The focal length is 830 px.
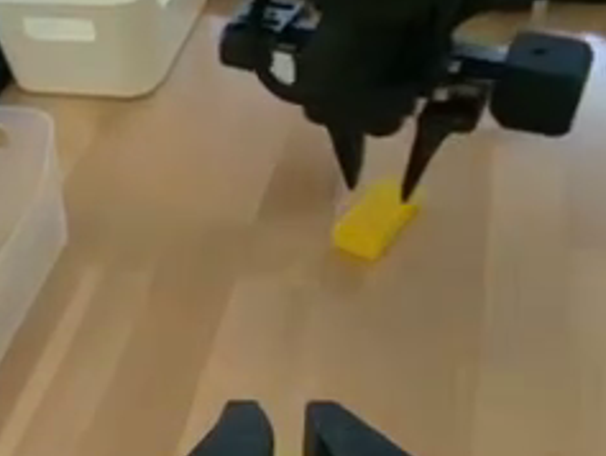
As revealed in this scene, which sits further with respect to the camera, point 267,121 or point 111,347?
point 267,121

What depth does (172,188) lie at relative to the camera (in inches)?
22.07

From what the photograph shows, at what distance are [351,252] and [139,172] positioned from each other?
6.59 inches

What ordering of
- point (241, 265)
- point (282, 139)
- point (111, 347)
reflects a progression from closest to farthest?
point (111, 347) < point (241, 265) < point (282, 139)

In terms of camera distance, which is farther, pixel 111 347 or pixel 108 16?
pixel 108 16

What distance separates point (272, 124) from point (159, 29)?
0.118m

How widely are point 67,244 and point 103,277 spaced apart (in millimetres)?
43

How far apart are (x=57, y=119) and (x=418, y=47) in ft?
1.155

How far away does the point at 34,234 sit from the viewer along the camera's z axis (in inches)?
18.44

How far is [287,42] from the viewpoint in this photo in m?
0.444

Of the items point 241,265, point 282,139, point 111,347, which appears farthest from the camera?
point 282,139

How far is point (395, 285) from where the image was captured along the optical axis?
48.3cm

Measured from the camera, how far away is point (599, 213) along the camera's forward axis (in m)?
0.526

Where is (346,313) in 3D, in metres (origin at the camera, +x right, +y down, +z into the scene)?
(0.023, 0.049, 0.468)

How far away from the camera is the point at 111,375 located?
0.435m

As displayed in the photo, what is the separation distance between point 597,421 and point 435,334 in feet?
0.297

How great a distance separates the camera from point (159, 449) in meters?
0.398

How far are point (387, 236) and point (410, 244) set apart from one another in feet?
0.051

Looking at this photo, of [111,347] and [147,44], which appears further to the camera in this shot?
[147,44]

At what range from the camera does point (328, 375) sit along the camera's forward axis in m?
0.433

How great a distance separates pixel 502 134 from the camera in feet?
1.946

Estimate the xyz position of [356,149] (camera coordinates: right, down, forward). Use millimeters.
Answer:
(28, -43, 482)

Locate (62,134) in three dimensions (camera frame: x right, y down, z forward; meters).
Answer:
(-0.182, -0.070, 0.616)
